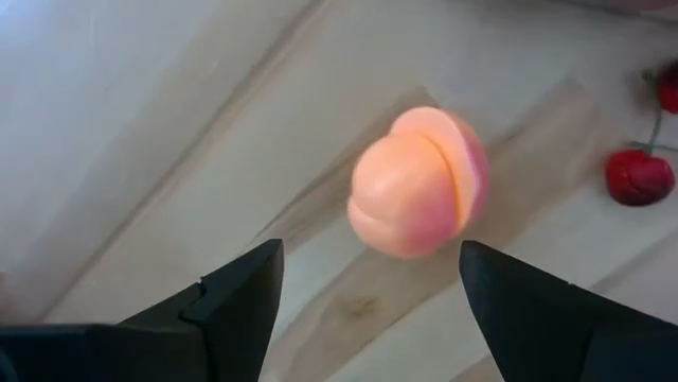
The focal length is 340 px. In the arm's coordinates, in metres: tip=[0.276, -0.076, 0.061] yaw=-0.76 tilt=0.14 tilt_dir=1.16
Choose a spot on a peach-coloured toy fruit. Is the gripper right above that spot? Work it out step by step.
Peach-coloured toy fruit: pixel (418, 180)
Where the gripper would land: (371, 230)
Gap right in the image ~ 0.017 m
Gap up in the image ~ 0.019 m
Image right, in the arm's axes = (cos(yaw), sin(yaw)) = (cos(-0.76), sin(-0.76)) = (0.725, -0.689)
Image up, in the arm's axes = (-sin(yaw), cos(yaw)) = (0.689, 0.725)
Move = gap right * image right + gap up * image up = 0.017 * (0.725, -0.689) + 0.019 * (0.689, 0.725) = (0.025, 0.002) m
Goal = tip + move = (0.276, -0.076) + (0.025, 0.002) = (0.301, -0.074) m
Distance to move = sqrt(0.025**2 + 0.002**2) = 0.025 m
Lined up (within 0.02 m)? 0.025 >= 0.02, so no
